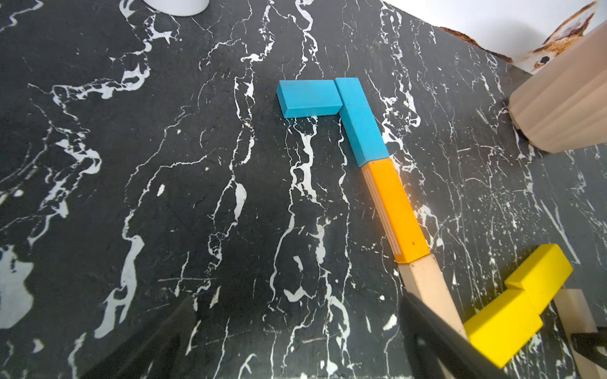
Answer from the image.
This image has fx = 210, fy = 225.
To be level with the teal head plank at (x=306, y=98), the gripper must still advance 150 mm.
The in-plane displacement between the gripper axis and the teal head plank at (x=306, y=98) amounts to 9 mm right and 65 mm up.
